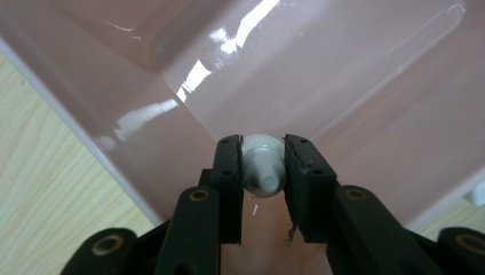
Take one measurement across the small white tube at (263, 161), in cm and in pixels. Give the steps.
True size ≈ 2.4 cm
Endpoints: (262, 134), (265, 197)
Apparent size = √((265 − 262)² + (197 − 134)²) = 63 px
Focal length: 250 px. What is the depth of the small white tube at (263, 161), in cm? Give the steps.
Depth = focal length × true size ÷ apparent size = 250 × 2.4 ÷ 63 = 9.5 cm
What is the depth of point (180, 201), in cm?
6.5
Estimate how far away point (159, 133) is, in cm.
11.9
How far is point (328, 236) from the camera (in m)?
0.071
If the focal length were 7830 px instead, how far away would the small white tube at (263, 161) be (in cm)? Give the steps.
Depth = focal length × true size ÷ apparent size = 7830 × 2.4 ÷ 63 = 298.3 cm
